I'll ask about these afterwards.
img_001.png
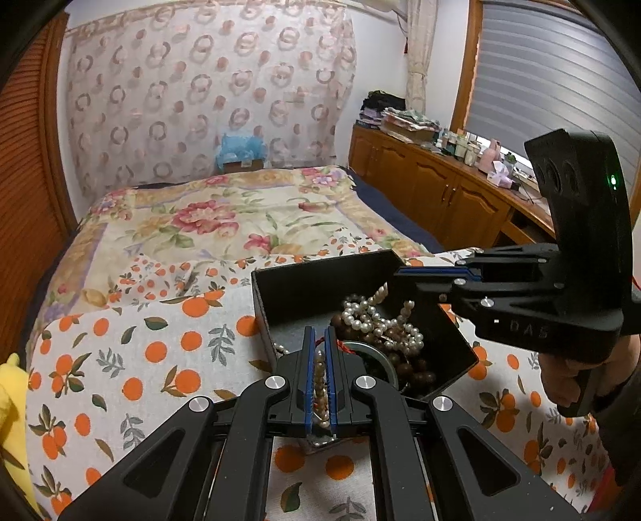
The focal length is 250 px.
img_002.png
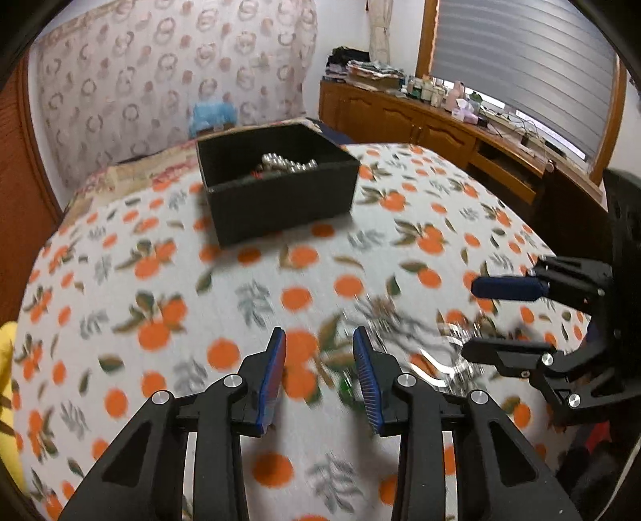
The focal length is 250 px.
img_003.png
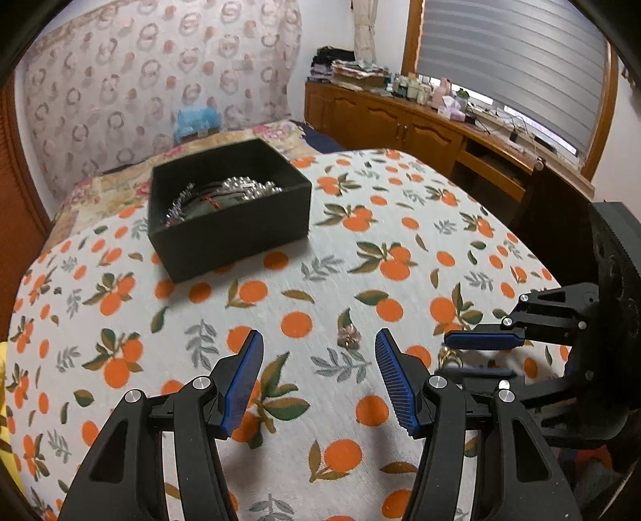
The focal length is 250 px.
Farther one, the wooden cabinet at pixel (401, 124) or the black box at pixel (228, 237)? The wooden cabinet sits farther back.
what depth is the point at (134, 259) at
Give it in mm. Approximately 190mm.
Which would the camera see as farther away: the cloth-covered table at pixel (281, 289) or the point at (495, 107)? The point at (495, 107) is farther.
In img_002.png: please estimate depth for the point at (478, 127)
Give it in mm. Approximately 1024mm.
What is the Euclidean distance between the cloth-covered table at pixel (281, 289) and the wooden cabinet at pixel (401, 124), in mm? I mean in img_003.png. They're about 1489mm apart.
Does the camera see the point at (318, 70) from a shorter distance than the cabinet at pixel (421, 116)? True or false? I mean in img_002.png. false
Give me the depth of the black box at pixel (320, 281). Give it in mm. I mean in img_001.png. Roughly 205mm.
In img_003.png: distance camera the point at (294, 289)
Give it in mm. Roughly 186mm.
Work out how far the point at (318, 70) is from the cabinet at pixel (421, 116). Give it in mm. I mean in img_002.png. That's roughly 1188mm.
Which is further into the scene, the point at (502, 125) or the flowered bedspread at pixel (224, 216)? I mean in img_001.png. I think the point at (502, 125).
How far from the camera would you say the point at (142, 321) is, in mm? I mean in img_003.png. That's 152mm.
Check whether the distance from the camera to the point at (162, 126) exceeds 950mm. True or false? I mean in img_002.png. true
